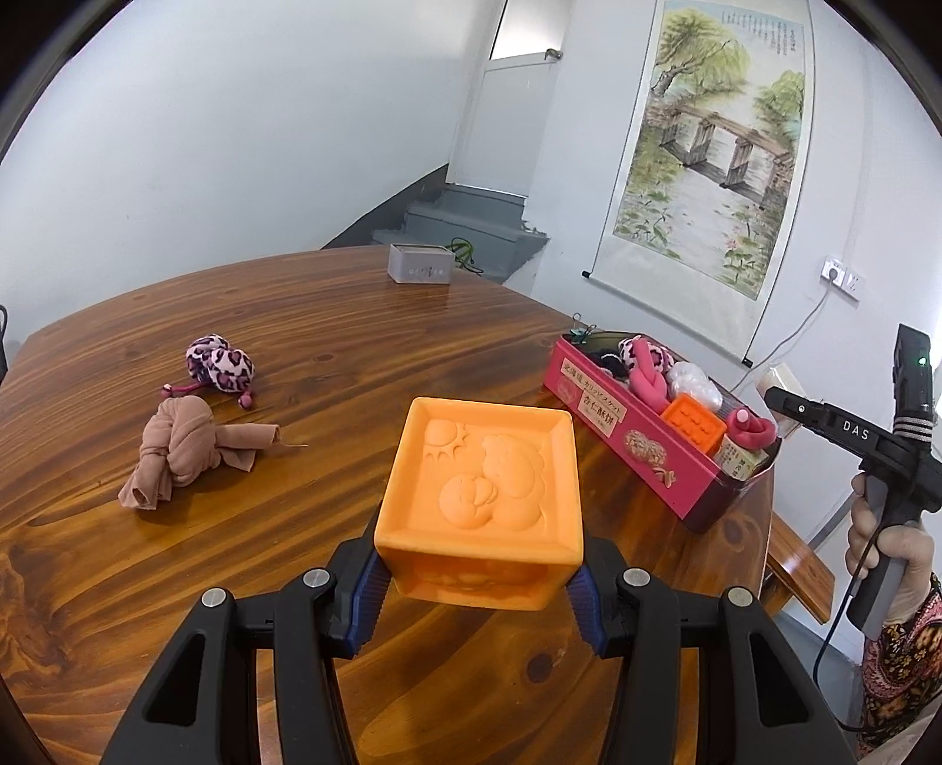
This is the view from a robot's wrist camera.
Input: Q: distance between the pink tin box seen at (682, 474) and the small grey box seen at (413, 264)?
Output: 0.541 meters
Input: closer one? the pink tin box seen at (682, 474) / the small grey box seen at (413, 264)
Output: the pink tin box
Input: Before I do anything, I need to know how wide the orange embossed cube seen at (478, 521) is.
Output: 0.052 meters
